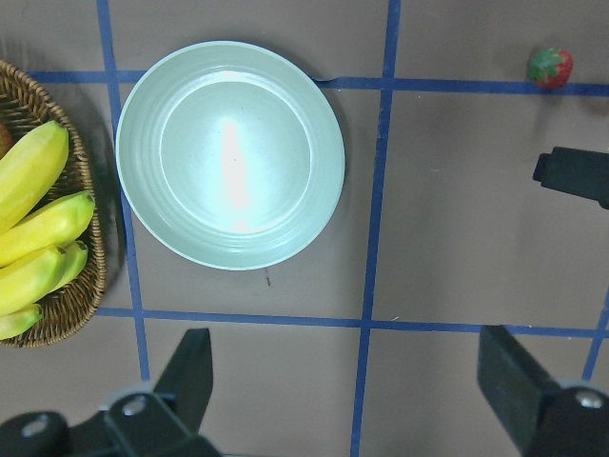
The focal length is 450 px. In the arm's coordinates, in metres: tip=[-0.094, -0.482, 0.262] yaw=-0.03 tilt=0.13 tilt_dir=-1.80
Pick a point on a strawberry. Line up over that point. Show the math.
Strawberry: at (550, 66)
Going straight down, the gripper lands at: (337, 182)
Gap right in the image ≈ 0.163 m
Gap up in the image ≈ 0.091 m
Image right, in the arm's axes = (cos(yaw), sin(yaw)) = (cos(-0.03), sin(-0.03)) = (1.000, -0.030)
Image up, in the arm's axes = (-sin(yaw), cos(yaw)) = (0.030, 1.000)
Move = gap right * image right + gap up * image up = 0.163 * (1.000, -0.030) + 0.091 * (0.030, 1.000) = (0.166, 0.086) m
Goal = tip + move = (-0.094, -0.482) + (0.166, 0.086) = (0.072, -0.396) m
Length of the move = sqrt(0.166^2 + 0.086^2) = 0.187 m
Lined up already (within 0.02 m)? 0.187 >= 0.02, so no
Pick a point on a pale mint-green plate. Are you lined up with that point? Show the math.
Pale mint-green plate: at (231, 152)
Going straight down, the gripper lands at: (337, 182)
Gap right in the image ≈ -0.094 m
Gap up in the image ≈ 0.024 m
Image right, in the arm's axes = (cos(yaw), sin(yaw)) = (cos(-0.03), sin(-0.03)) = (1.000, -0.030)
Image up, in the arm's axes = (-sin(yaw), cos(yaw)) = (0.030, 1.000)
Move = gap right * image right + gap up * image up = -0.094 * (1.000, -0.030) + 0.024 * (0.030, 1.000) = (-0.093, 0.027) m
Goal = tip + move = (-0.094, -0.482) + (-0.093, 0.027) = (-0.187, -0.455) m
Length of the move = sqrt((-0.093)^2 + 0.027^2) = 0.097 m
Lined up (within 0.02 m)? 0.097 >= 0.02, so no
